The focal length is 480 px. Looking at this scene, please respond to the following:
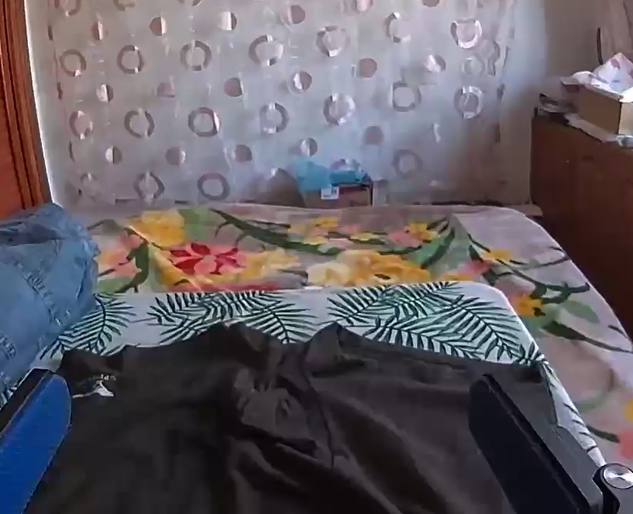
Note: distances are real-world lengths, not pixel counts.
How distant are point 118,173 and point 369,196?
1233 millimetres

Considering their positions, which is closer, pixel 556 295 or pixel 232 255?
pixel 556 295

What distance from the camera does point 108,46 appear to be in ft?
6.654

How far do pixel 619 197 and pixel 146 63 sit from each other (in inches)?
80.75

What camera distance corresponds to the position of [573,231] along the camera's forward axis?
5.738 ft

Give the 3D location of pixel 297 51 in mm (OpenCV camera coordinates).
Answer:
(-69, -905, 2034)

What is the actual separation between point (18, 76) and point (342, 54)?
133.9 cm

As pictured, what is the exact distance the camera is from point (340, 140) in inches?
85.11

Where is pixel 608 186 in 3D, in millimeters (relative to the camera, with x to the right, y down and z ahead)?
(1033, -233, 1489)

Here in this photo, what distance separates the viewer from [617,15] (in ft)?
5.125

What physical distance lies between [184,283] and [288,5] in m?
1.442

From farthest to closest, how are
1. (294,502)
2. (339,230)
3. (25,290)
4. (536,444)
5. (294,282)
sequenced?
1. (339,230)
2. (294,282)
3. (25,290)
4. (294,502)
5. (536,444)

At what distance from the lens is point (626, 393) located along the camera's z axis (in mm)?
632

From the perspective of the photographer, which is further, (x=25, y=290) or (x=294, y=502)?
(x=25, y=290)

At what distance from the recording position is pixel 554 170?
187.9 centimetres

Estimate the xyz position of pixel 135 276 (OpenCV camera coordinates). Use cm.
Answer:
(-43.5, 5.0, 113.4)

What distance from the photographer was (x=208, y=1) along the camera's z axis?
195.2 centimetres

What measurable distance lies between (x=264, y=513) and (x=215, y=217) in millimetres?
1411

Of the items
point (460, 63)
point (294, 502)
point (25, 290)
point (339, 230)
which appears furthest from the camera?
point (460, 63)

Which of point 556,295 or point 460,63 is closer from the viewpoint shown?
point 556,295

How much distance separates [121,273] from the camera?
113.1cm

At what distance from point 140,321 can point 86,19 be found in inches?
86.41

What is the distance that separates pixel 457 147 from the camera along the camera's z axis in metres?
2.087
